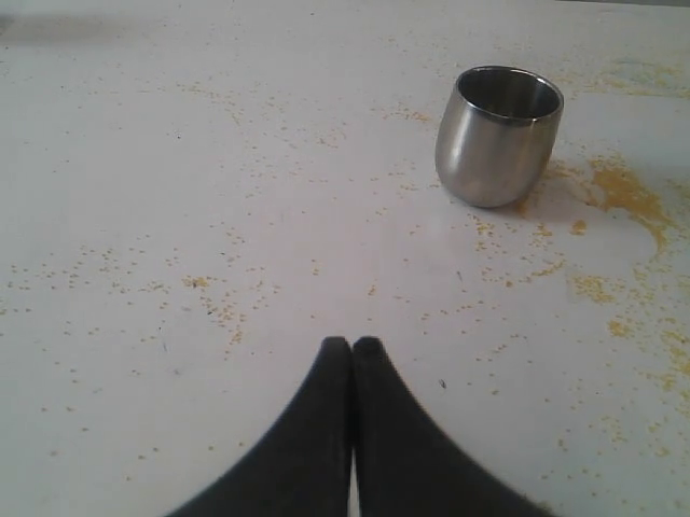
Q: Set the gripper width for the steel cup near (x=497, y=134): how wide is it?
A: 70 millimetres
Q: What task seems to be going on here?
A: It isn't certain from one photo, but the gripper may be about to pick up or move something on the table.
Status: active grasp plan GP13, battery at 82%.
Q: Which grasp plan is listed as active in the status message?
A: The active grasp plan is GP13.
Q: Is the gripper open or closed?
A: The gripper looks closed, with its two dark fingers together.
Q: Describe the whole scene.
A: A pale, whitish surface is scattered with orange-brown crumbs or stains, which are thickest toward the right. A shiny metal cup stands upright near the upper right. Two black gripper fingers reach in from the bottom of the view.
